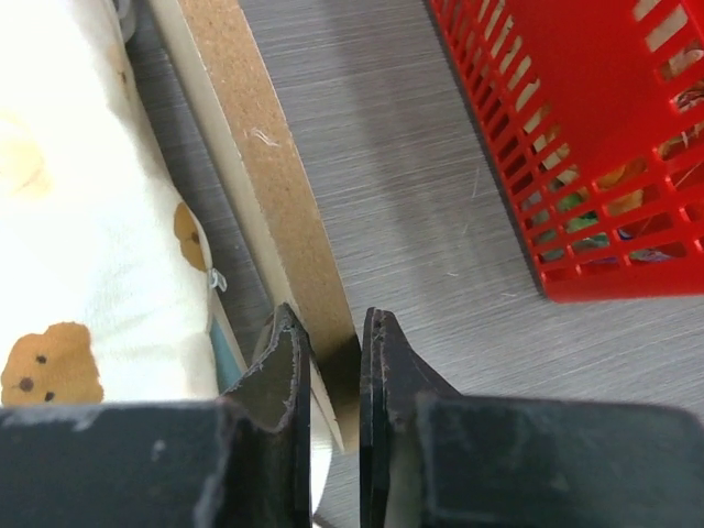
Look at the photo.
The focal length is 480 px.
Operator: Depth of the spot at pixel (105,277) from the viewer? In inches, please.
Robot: 6.8 in
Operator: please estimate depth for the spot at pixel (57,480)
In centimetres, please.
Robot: 3.1 cm
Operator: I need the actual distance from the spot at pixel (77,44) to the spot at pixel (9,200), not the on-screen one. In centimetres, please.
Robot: 6.9 cm
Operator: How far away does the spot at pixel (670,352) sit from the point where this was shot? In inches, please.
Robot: 15.0 in
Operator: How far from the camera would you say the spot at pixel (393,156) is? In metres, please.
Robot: 0.386 m
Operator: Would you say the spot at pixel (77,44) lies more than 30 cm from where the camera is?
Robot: nope
